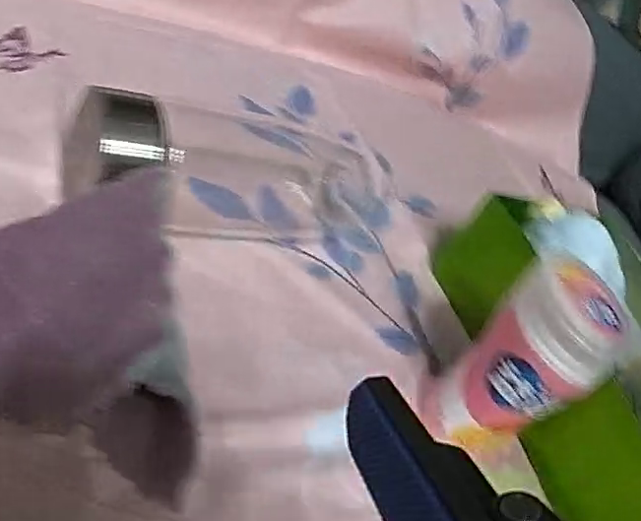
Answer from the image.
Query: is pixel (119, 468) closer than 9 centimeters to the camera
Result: no
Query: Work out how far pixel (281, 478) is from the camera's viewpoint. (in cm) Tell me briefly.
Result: 24.3 centimeters or so.
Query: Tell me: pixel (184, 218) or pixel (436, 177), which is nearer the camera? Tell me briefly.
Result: The nearer one is pixel (184, 218).
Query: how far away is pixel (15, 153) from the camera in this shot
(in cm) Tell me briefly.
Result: Roughly 27.9 centimeters.
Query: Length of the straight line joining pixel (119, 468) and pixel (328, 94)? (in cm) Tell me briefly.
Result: The distance is about 39.0 centimeters.
